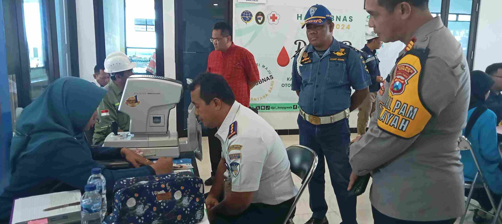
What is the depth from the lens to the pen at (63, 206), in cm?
104.8
